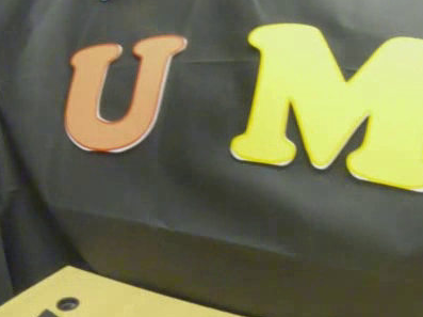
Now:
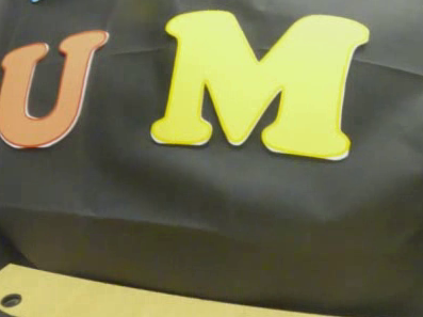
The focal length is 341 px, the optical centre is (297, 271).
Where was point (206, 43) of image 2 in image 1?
[291, 58]
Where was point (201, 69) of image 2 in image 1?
[286, 86]
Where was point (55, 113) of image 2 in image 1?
[129, 118]
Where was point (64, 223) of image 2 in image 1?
[131, 232]
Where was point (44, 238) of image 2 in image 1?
[108, 245]
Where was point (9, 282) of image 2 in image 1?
[66, 284]
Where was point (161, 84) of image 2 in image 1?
[243, 98]
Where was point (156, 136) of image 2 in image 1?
[236, 151]
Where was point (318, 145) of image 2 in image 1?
[404, 175]
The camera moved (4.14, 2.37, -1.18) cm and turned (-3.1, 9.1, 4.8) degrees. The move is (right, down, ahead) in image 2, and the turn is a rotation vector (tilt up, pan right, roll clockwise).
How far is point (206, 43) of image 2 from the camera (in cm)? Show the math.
In image 1: (291, 58)
Lens distortion: too large to triangulate
Depth by eye ≈ 46.8 cm
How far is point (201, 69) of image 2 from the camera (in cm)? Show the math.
In image 1: (286, 86)
Lens distortion: too large to triangulate
Depth by eye ≈ 49.3 cm
